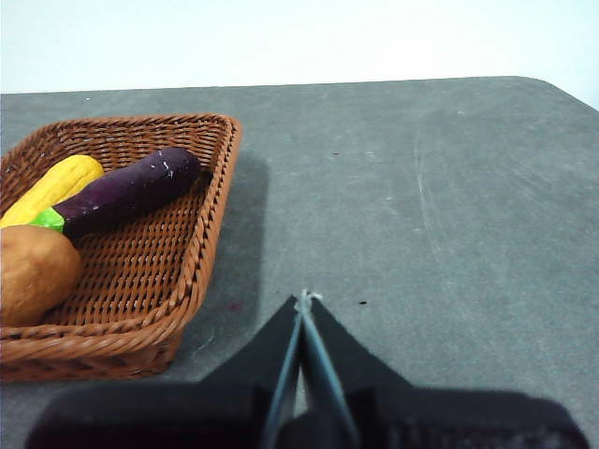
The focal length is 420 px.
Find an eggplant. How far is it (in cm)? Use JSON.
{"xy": [132, 191], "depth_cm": 32.7}
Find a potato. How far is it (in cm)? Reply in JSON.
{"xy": [40, 259], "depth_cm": 24.2}
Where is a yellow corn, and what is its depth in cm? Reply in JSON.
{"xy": [67, 177], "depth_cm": 33.7}
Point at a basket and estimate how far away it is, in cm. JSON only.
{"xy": [117, 329], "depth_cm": 19.5}
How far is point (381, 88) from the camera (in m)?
0.697
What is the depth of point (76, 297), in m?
0.282
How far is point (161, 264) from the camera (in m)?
0.310
